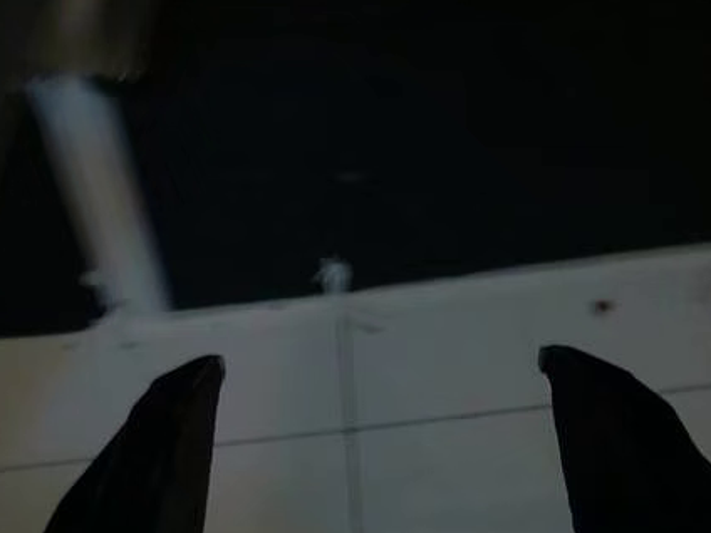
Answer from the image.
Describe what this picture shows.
A dim, blurry view shows two dark gripper fingers over a pale surface with thin lines and a small reddish spot, with a very dark area beyond it and a pale strip at the upper left.

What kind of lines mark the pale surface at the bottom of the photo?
Thin dark lines cross it, dividing it into tile-like sections.

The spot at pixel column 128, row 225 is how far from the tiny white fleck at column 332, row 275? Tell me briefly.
About 18.7 cm apart.

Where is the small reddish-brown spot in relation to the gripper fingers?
It lies on the pale surface, above the right gripper finger in the view.

